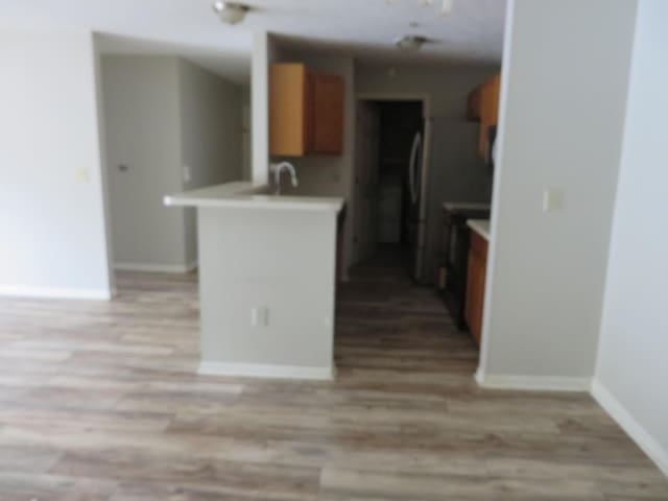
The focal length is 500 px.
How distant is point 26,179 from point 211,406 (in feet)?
9.79

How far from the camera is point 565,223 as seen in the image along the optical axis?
273 cm

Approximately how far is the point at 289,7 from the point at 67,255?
2.87 meters

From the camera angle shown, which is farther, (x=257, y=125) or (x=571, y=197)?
(x=257, y=125)

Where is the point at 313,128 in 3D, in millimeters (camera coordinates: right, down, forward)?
(-187, -1118, 4574)

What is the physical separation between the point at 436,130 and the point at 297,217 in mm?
2672

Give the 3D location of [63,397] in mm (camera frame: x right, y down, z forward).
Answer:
(-1475, 799, 2709)

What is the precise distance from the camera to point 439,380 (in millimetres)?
2998

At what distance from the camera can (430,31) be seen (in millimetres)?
3842

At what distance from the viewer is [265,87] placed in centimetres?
406

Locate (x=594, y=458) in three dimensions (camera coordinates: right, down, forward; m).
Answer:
(1.17, 0.93, 2.23)

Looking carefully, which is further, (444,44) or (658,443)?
(444,44)

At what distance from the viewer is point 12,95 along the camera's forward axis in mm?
4188

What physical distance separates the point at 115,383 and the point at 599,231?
9.38ft

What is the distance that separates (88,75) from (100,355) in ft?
7.68

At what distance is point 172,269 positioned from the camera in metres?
5.45

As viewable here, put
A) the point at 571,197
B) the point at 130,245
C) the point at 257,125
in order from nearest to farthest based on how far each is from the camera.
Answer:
the point at 571,197
the point at 257,125
the point at 130,245

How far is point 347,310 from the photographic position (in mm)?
4328

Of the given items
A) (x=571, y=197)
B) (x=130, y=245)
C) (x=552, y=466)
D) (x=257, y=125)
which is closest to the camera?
(x=552, y=466)

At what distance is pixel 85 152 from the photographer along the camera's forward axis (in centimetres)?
421

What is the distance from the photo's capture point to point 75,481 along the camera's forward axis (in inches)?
79.4

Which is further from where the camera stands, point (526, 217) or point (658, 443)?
point (526, 217)

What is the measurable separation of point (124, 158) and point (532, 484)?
192 inches
